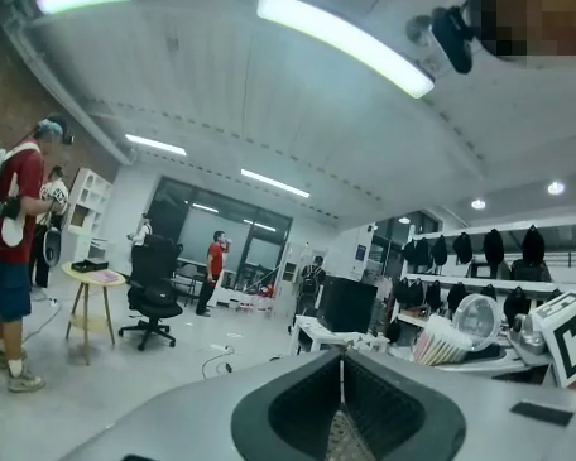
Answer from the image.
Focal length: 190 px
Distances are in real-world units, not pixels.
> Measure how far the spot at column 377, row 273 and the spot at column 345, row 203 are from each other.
Roughly 2.53 m in a straight line.
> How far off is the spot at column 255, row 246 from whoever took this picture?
It's about 4.83 m away.
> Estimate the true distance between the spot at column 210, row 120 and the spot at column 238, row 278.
Somewhere around 3.32 m.
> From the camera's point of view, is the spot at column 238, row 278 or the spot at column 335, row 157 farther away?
The spot at column 238, row 278, it's more distant.
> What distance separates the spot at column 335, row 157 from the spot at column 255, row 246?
Looks like 3.02 m.
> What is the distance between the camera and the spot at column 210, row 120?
Somewhere near 2.69 m.
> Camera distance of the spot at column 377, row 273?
About 5.02 m from the camera.
